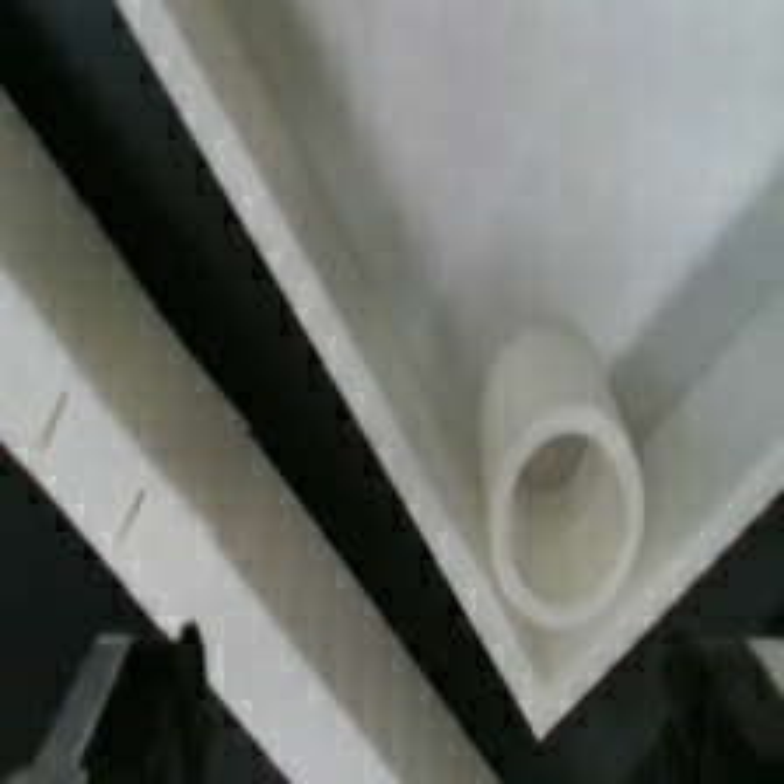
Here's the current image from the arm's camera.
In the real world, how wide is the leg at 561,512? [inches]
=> Somewhere near 1.3 inches.
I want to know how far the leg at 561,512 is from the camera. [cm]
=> It's roughly 14.8 centimeters from the lens.
